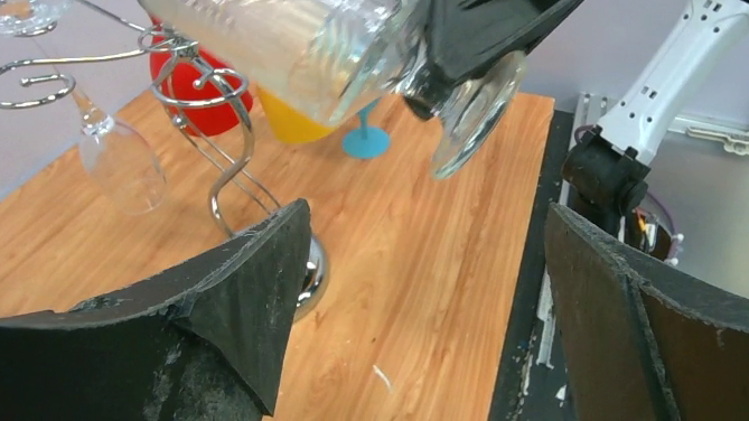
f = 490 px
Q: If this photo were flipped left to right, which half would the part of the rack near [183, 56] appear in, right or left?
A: Right
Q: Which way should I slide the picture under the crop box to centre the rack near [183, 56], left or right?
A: Right
